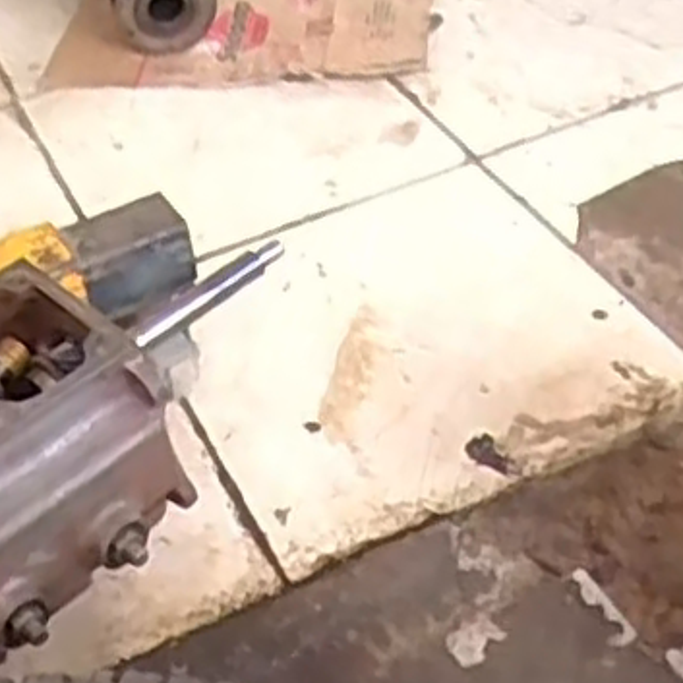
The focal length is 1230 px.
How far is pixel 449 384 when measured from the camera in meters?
1.05

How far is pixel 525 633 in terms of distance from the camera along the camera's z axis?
859 millimetres

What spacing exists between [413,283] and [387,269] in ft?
0.09

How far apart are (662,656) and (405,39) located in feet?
2.82

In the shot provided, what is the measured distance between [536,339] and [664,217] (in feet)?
0.67

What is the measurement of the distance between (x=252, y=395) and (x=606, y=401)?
0.29 m

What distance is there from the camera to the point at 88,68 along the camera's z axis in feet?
4.77

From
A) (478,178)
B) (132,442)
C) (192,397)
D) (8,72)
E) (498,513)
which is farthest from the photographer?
(8,72)

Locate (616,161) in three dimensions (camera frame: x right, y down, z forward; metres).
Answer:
(0.283, -0.186, 1.281)

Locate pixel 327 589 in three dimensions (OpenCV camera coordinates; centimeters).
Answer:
(-1.0, 17.6, 88.0)

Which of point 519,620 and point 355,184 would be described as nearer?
point 519,620

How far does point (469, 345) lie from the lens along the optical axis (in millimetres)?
1090

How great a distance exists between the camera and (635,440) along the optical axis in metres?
0.99

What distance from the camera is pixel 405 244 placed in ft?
3.90

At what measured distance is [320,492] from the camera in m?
0.98

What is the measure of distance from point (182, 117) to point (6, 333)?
1.708 ft

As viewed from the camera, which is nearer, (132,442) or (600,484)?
(132,442)

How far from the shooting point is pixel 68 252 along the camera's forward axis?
958 mm

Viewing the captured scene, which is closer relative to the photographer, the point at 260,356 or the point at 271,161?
the point at 260,356

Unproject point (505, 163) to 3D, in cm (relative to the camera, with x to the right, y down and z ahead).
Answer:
(17.1, -18.6, 128.4)

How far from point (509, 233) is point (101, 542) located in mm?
558

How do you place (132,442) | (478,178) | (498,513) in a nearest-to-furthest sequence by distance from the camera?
1. (132,442)
2. (498,513)
3. (478,178)

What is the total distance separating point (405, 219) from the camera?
1225 mm
